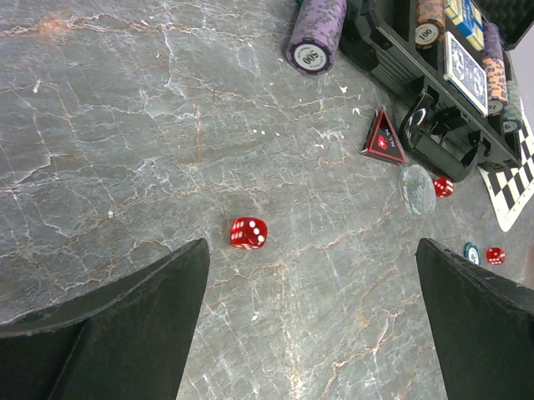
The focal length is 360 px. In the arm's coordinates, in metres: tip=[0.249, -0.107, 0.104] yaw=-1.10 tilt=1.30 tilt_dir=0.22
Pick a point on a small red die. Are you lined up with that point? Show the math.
Small red die: pixel (248, 232)
Where the gripper would land if lowered vertically: (207, 270)
Offset right in the picture ≈ 0.017 m
Offset up in the picture ≈ 0.023 m
Picture right, in the arm's axes = (cos(yaw), sin(yaw)) = (cos(-1.10), sin(-1.10)) = (0.454, -0.891)
Picture up, in the arm's axes = (-sin(yaw), cos(yaw)) = (0.891, 0.454)
Move = offset right * picture right + offset up * picture up = 0.017 * (0.454, -0.891) + 0.023 * (0.891, 0.454) = (0.028, -0.005) m
Goal = tip + move = (0.249, -0.107) + (0.028, -0.005) = (0.277, -0.112) m
Length of the move = sqrt(0.028^2 + (-0.005)^2) = 0.028 m
Lined up (within 0.02 m)? 0.028 >= 0.02, so no
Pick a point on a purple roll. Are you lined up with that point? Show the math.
Purple roll: pixel (312, 47)
Where the gripper would land if lowered vertically: (207, 270)
Offset right in the picture ≈ 0.057 m
Offset up in the picture ≈ 0.178 m
Picture right, in the arm's axes = (cos(yaw), sin(yaw)) = (cos(-1.10), sin(-1.10)) = (0.454, -0.891)
Picture up, in the arm's axes = (-sin(yaw), cos(yaw)) = (0.891, 0.454)
Move = offset right * picture right + offset up * picture up = 0.057 * (0.454, -0.891) + 0.178 * (0.891, 0.454) = (0.184, 0.030) m
Goal = tip + move = (0.249, -0.107) + (0.184, 0.030) = (0.433, -0.077) m
Length of the move = sqrt(0.184^2 + 0.030^2) = 0.186 m
Lined up (within 0.02 m)? 0.186 >= 0.02, so no
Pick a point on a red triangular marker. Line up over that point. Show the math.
Red triangular marker: pixel (380, 147)
Where the gripper would land if lowered vertically: (207, 270)
Offset right in the picture ≈ 0.166 m
Offset up in the picture ≈ 0.133 m
Picture right, in the arm's axes = (cos(yaw), sin(yaw)) = (cos(-1.10), sin(-1.10)) = (0.454, -0.891)
Picture up, in the arm's axes = (-sin(yaw), cos(yaw)) = (0.891, 0.454)
Move = offset right * picture right + offset up * picture up = 0.166 * (0.454, -0.891) + 0.133 * (0.891, 0.454) = (0.194, -0.088) m
Goal = tip + move = (0.249, -0.107) + (0.194, -0.088) = (0.443, -0.195) m
Length of the move = sqrt(0.194^2 + (-0.088)^2) = 0.213 m
Lined up before moving (within 0.02 m)? 0.213 >= 0.02, so no
